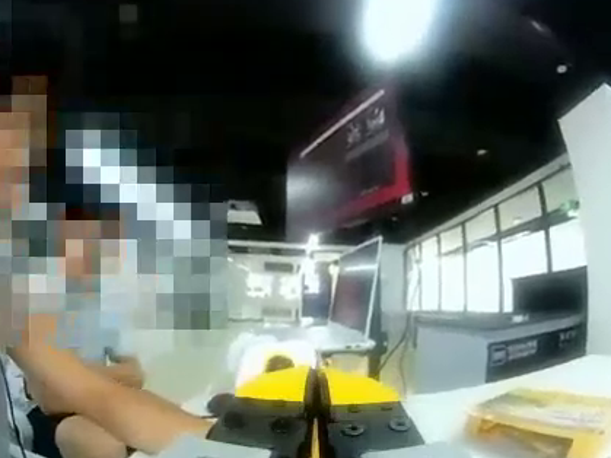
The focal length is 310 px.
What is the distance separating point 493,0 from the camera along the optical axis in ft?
4.142

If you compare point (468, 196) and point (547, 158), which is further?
point (468, 196)

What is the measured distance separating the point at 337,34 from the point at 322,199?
5.018 feet

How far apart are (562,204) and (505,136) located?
1.070 metres

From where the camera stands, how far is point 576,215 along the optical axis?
2276mm

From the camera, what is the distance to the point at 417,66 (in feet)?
6.312

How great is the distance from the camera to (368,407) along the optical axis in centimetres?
8.6

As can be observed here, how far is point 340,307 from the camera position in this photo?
848 mm

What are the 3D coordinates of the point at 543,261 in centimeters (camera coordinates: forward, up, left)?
(275.3, -40.8, -273.4)

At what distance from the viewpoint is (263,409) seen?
8.6cm

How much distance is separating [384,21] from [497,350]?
7.138 ft

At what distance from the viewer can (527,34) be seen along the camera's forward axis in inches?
55.39

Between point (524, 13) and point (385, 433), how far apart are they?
7.838 feet

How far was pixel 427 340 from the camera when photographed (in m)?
2.389

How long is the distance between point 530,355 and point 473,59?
7.266ft

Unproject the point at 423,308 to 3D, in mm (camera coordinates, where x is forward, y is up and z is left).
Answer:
(5217, -1479, -2155)

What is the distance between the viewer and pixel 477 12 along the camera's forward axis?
1.383 metres

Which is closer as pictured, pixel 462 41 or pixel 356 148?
pixel 356 148

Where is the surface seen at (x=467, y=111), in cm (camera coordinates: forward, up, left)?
(228.4, 102.8, -141.8)

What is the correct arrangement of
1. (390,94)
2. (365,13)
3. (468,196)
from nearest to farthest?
(390,94), (365,13), (468,196)

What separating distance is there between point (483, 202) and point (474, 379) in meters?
2.986

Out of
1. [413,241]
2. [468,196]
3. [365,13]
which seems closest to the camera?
[365,13]
